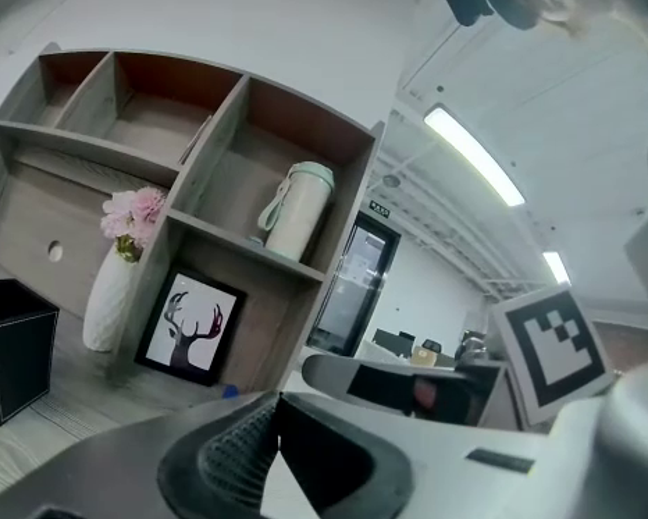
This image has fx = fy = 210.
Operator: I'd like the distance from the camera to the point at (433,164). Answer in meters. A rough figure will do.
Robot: about 2.32m
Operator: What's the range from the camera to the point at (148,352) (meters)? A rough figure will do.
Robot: about 0.27m
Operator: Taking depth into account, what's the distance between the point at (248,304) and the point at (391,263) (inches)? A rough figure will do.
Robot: about 139in
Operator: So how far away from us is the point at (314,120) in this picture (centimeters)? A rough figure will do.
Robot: about 37cm
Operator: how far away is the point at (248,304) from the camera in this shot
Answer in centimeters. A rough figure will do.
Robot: about 39cm
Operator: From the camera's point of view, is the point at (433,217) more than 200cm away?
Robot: yes
